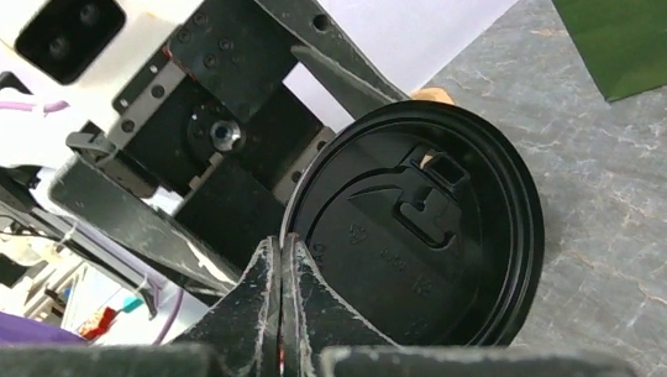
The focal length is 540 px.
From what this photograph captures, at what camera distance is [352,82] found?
217 mm

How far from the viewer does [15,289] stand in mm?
1383

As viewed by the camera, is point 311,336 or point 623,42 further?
point 623,42

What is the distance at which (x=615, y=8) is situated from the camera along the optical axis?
442 mm

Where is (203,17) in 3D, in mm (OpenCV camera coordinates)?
(-56, -72, 223)

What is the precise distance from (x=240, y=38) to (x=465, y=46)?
0.58m

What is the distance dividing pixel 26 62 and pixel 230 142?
0.301 feet

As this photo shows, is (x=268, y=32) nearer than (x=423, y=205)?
No

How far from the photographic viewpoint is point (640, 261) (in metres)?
0.40

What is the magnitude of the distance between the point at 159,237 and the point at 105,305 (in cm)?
86.9

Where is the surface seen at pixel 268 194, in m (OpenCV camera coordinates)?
(-0.031, 0.003, 0.251)

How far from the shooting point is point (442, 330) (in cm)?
17.8

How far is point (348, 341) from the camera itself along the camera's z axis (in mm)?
80

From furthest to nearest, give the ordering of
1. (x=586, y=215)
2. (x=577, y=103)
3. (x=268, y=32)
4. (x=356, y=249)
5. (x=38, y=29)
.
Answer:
(x=577, y=103) > (x=586, y=215) > (x=268, y=32) > (x=38, y=29) > (x=356, y=249)

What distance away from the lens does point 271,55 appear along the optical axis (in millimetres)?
238

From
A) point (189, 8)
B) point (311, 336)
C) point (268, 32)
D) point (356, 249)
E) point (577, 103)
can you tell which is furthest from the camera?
point (189, 8)

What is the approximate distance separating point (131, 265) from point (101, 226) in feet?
2.30

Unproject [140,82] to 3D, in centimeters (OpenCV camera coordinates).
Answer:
(-8.4, -4.6, 22.4)

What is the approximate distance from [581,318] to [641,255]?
0.06m

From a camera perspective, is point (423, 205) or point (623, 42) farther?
point (623, 42)

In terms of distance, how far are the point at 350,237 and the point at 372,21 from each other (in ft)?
2.19

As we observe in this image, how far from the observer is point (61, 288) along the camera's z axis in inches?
47.68

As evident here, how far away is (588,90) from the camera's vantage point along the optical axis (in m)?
0.54
